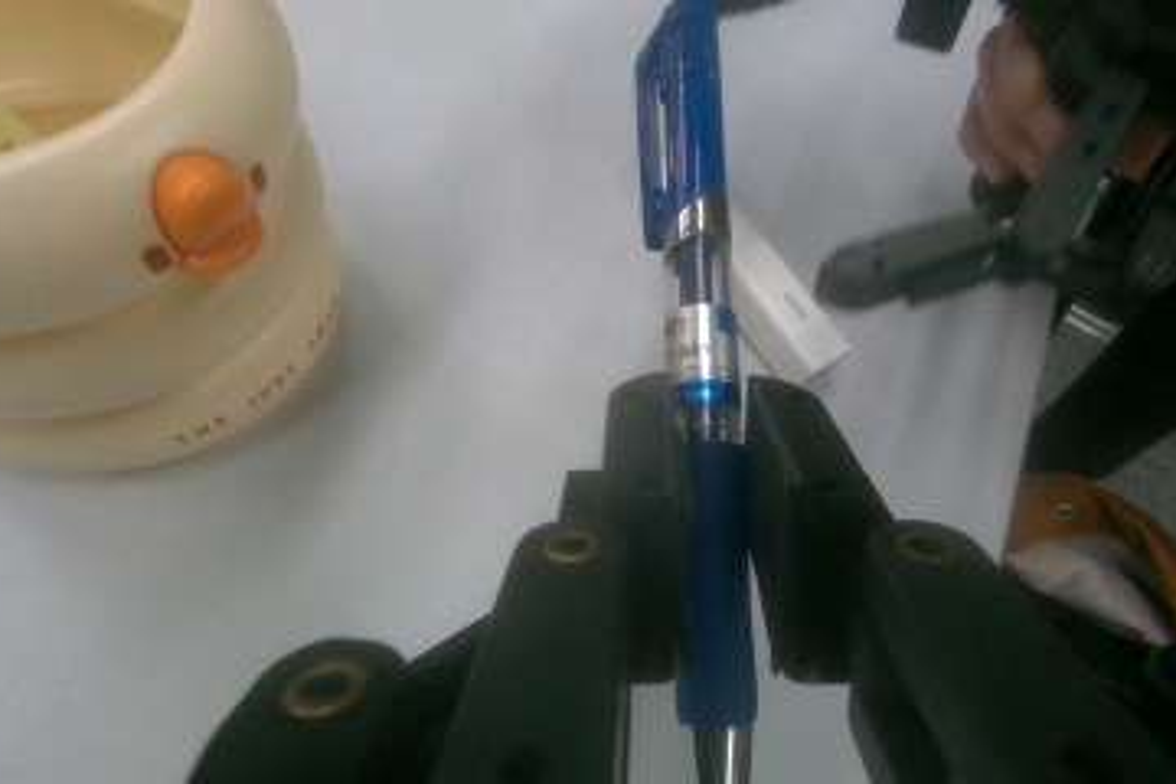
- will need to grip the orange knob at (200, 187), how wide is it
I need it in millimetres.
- 16 mm.
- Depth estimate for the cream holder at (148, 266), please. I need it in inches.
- 4.6 in.
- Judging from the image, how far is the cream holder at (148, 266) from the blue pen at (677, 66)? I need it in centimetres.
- 9.2 cm.
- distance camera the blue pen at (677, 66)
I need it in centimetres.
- 10.9 cm.
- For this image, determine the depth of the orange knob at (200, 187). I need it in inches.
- 4.6 in.
